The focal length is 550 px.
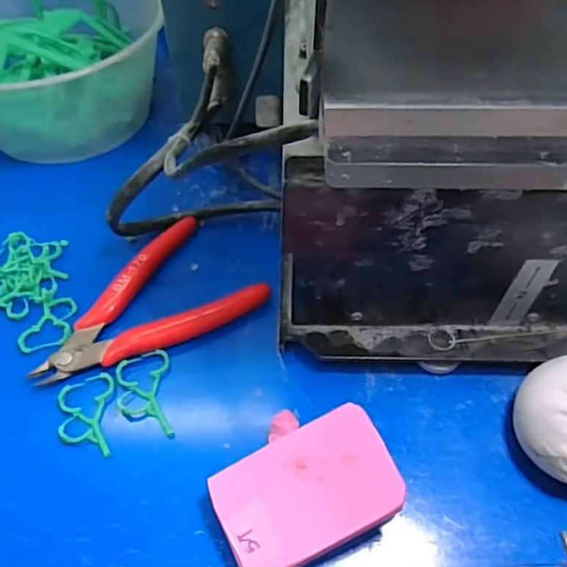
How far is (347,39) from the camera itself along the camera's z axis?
0.177 meters

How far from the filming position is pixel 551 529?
23.1 centimetres

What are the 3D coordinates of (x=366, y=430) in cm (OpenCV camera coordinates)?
(3.3, 5.9, 22.0)

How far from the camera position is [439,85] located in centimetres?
16.3

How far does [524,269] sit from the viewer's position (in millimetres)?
240

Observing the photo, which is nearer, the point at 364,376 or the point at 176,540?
the point at 176,540

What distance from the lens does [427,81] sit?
0.164 m

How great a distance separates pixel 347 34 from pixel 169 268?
179 mm

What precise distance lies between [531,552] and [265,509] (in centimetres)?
11.2

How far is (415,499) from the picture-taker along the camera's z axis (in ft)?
0.784

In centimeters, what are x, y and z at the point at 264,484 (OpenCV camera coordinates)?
(-0.8, 8.1, 22.0)

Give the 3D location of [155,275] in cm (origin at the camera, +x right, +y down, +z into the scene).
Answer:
(-7.3, -0.5, 31.3)

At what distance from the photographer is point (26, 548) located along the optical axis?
0.739 feet

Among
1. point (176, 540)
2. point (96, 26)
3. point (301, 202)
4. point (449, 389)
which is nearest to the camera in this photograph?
point (301, 202)

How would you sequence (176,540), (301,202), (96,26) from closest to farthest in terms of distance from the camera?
(301,202)
(176,540)
(96,26)

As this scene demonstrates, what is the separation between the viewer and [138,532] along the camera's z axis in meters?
0.230

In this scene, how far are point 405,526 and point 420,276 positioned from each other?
10.7 cm

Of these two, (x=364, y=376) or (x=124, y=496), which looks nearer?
(x=124, y=496)

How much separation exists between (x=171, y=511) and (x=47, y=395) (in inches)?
3.35

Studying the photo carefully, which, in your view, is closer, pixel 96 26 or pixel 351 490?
pixel 351 490

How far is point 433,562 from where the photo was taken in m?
0.225

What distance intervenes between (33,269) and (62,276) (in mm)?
17

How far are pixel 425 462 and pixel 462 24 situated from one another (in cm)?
17.9
